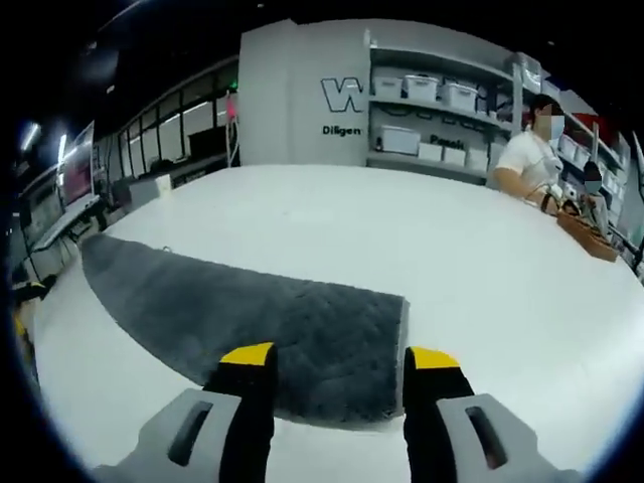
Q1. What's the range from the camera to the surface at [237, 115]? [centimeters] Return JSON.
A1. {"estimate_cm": 214.2}

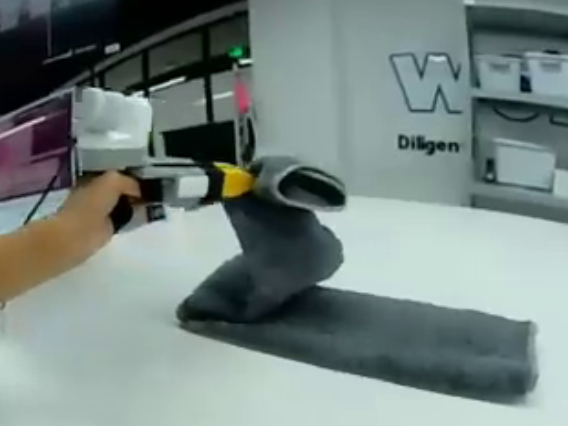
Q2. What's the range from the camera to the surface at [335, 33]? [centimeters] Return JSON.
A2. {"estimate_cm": 279.8}

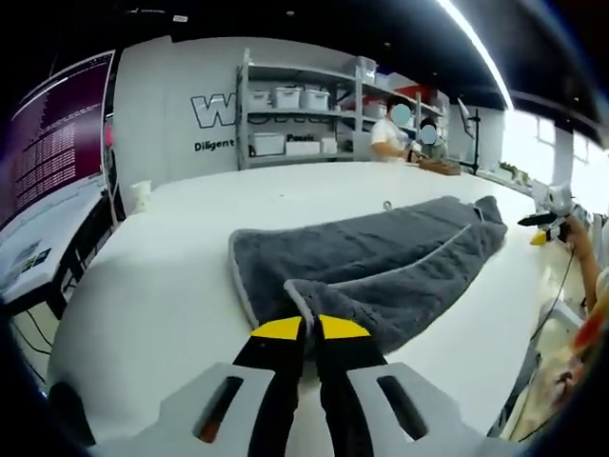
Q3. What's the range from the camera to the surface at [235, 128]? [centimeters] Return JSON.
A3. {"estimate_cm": 228.6}

